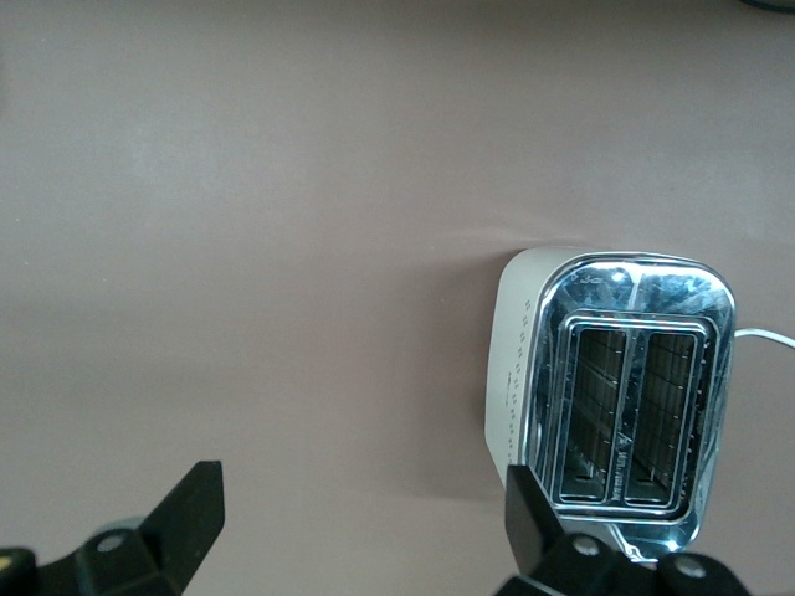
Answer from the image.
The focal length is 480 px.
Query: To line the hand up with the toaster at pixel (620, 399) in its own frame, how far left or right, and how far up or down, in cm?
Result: right 17.8 cm; down 3.8 cm
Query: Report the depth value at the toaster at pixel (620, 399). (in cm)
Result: 36.1 cm
